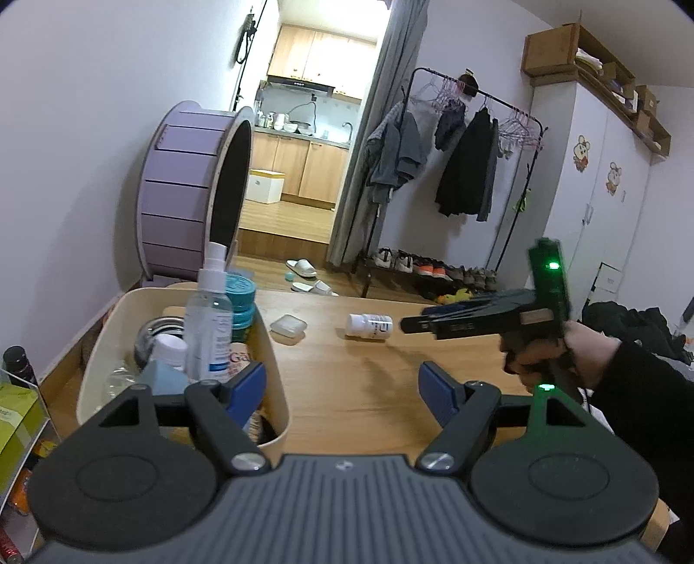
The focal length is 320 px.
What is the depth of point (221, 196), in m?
1.62
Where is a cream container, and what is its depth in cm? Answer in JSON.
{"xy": [274, 369], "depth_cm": 22.9}
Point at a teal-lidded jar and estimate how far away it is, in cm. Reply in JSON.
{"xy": [241, 300], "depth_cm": 27.0}
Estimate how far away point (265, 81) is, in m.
3.04
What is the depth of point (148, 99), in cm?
89.6
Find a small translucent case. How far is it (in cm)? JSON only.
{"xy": [289, 328], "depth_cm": 40.1}
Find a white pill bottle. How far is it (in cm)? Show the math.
Position in the image: (370, 326)
Edges: (345, 325), (392, 329)
Size in pixels = sqrt((392 - 345)^2 + (329 - 325)^2) = 47 px
Real size: about 6.5 cm
Depth = focal length * real size / size in pixels = 320 * 6.5 / 47 = 44.3 cm
